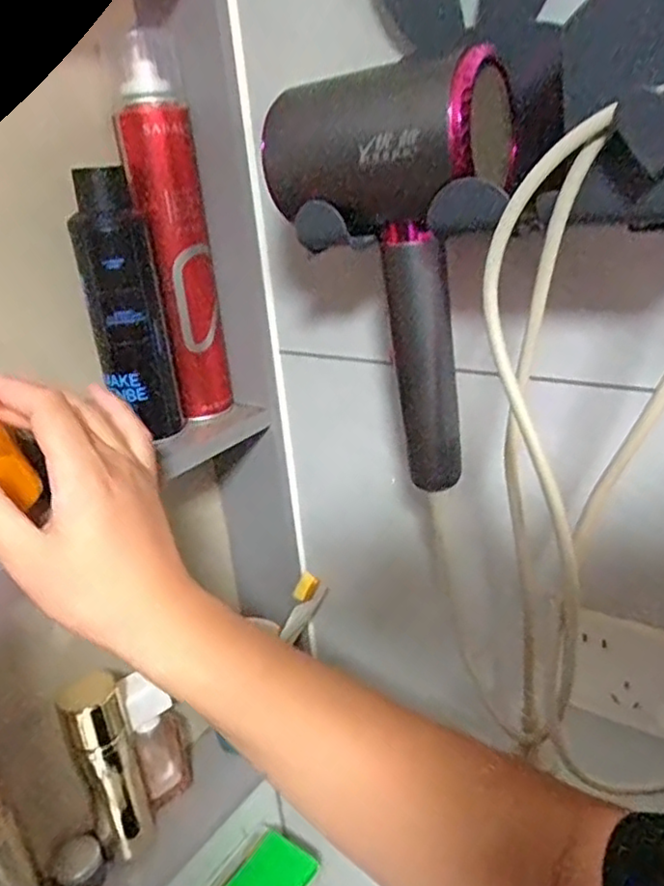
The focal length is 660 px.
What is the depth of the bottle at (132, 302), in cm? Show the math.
Endpoints: (93, 167), (156, 439)
Real span: about 19.8 cm
Apparent span = sqrt((156 - 93)^2 + (439 - 167)^2) = 279 px
Depth = focal length * real span / apparent span = 660 * 19.8 / 279 = 46.8 cm
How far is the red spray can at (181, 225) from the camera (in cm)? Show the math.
Endpoints: (136, 29), (201, 420)
Real span: about 29.1 cm
Apparent span = sqrt((201 - 136)^2 + (420 - 29)^2) = 396 px
Depth = focal length * real span / apparent span = 660 * 29.1 / 396 = 48.5 cm
